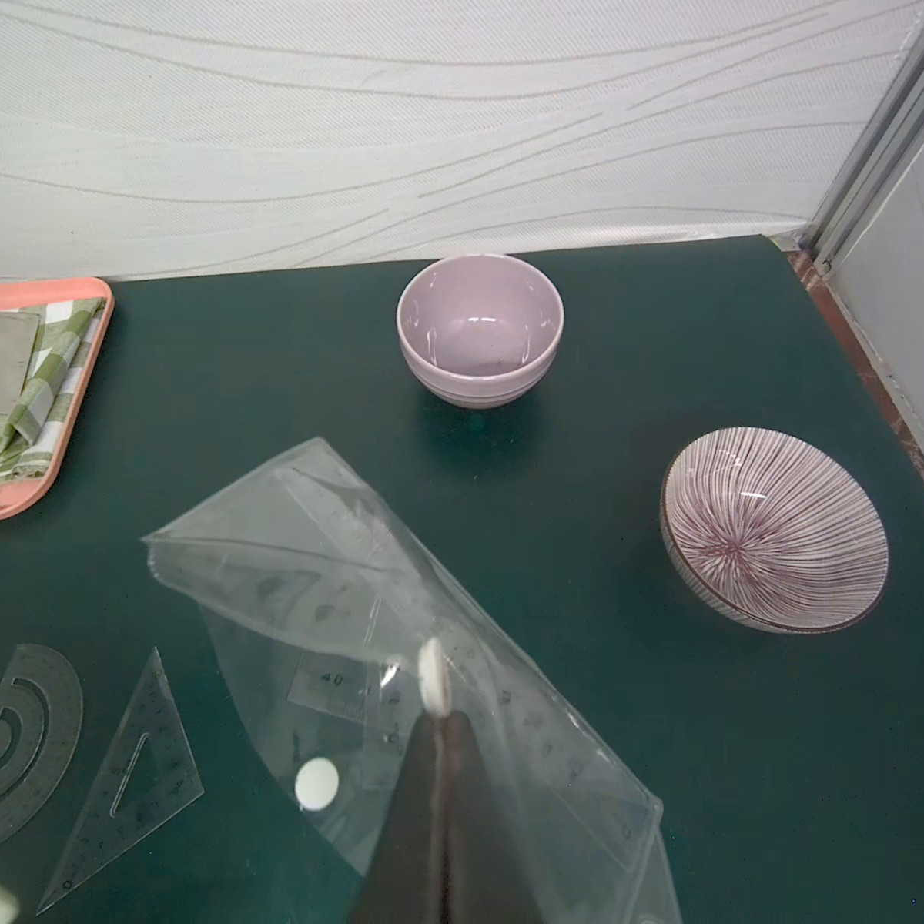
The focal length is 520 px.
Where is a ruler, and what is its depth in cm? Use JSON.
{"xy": [112, 825], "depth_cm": 27.1}
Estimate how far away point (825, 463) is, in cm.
30.4
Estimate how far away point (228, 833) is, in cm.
26.8
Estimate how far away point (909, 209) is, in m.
0.429
